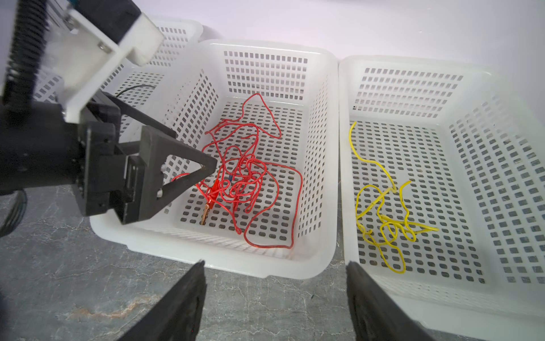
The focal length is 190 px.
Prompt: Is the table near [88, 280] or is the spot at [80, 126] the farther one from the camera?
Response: the table near [88, 280]

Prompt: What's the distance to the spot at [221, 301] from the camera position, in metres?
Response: approx. 0.253 m

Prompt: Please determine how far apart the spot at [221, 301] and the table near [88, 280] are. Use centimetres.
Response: approx. 19.2 cm

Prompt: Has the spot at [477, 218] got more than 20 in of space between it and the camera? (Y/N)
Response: N

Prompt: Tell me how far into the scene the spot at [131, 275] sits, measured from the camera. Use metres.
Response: approx. 0.269 m

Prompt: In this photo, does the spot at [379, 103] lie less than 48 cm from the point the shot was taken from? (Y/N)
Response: Y

